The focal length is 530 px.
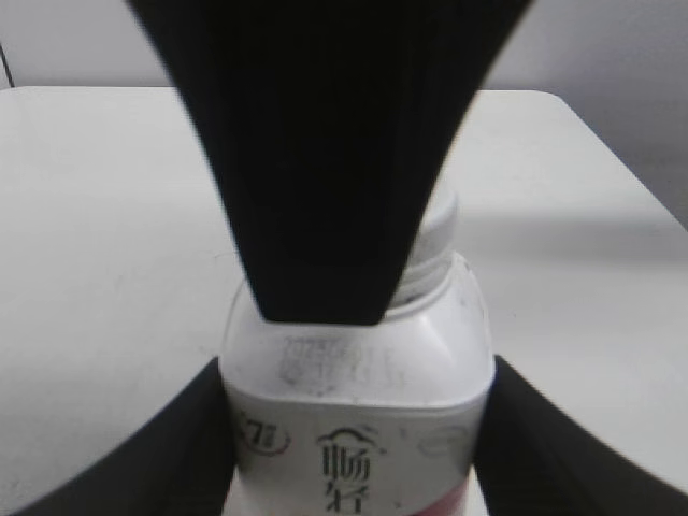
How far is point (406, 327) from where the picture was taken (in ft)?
0.33

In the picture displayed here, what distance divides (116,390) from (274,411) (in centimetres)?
15.4

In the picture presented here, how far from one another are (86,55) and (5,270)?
1.182 feet

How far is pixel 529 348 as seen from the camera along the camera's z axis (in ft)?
0.79

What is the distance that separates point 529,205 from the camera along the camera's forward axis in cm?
35.2

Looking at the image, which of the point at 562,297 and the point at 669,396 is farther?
the point at 562,297

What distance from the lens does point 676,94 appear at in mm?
542

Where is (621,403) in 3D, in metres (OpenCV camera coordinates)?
(0.112, 0.066, 0.216)

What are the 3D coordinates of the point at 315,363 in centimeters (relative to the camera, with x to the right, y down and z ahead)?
(-0.5, 2.3, 9.8)

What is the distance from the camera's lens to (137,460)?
7.9 cm

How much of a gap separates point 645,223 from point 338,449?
30.2 centimetres

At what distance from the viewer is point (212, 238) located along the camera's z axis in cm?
32.3

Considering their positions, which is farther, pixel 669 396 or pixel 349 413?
pixel 669 396

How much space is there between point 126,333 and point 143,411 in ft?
0.17

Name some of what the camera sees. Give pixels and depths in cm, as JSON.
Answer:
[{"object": "bottle", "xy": [355, 399], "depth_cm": 9.6}]

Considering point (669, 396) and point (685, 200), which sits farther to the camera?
point (685, 200)

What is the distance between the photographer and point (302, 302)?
9.3cm

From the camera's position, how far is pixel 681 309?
26.4 cm
